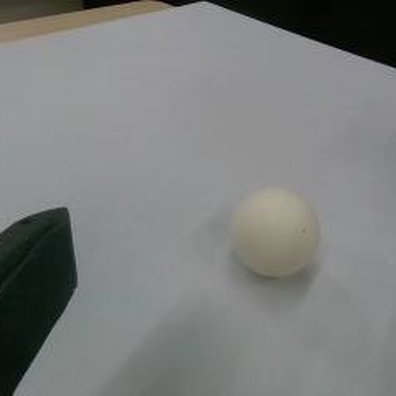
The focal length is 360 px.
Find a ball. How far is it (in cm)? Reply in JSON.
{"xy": [274, 230], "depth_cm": 14.6}
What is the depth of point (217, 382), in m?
0.132
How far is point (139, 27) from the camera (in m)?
0.390
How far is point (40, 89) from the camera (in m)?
0.269
